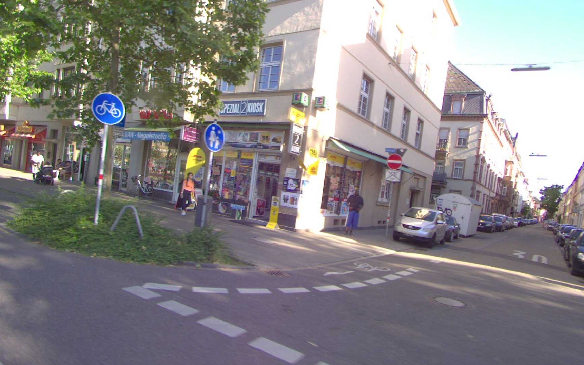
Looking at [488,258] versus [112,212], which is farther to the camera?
[488,258]

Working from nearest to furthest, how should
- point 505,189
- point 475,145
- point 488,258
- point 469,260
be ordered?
1. point 469,260
2. point 488,258
3. point 475,145
4. point 505,189

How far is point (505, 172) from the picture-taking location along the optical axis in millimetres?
60933

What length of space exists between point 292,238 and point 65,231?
238 inches

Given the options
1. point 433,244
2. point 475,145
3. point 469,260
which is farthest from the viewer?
point 475,145

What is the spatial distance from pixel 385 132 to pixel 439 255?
765cm

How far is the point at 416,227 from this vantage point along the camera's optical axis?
43.8 feet

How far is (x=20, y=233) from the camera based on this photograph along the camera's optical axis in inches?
269

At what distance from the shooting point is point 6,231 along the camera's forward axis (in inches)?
277

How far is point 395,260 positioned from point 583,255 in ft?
22.2

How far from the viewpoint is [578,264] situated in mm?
10637

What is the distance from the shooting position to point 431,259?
33.7 feet

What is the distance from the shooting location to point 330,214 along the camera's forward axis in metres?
14.1

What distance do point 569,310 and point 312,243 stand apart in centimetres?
632

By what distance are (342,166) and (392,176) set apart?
235cm

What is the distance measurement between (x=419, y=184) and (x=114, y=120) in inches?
804

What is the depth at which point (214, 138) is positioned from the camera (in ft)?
24.5

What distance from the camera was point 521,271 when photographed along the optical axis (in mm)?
10014

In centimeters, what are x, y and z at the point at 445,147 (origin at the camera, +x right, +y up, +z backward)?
(1853, 408, -4025)

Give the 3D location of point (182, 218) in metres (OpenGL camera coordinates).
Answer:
(-3.98, -1.26, -12.21)

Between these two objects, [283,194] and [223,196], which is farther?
[223,196]

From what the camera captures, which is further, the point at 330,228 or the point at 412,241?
the point at 412,241

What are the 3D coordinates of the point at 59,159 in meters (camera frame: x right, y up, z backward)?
(-15.43, 1.48, -22.59)
